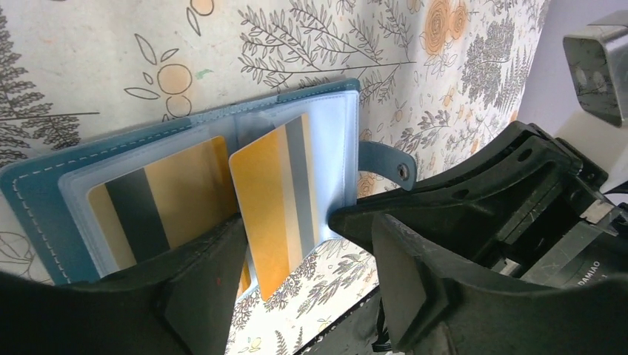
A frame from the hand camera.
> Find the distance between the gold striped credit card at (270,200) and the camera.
15.0 centimetres
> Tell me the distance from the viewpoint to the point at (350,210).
19.3 centimetres
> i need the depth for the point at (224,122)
13.0 centimetres
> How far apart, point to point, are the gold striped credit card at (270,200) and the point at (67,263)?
7.8 centimetres
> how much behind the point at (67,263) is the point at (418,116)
16.7 centimetres
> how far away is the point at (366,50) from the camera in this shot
19.3 centimetres
